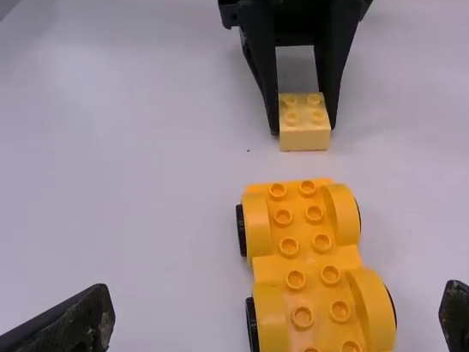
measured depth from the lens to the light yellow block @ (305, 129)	21.3cm
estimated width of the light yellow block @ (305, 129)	3.1cm
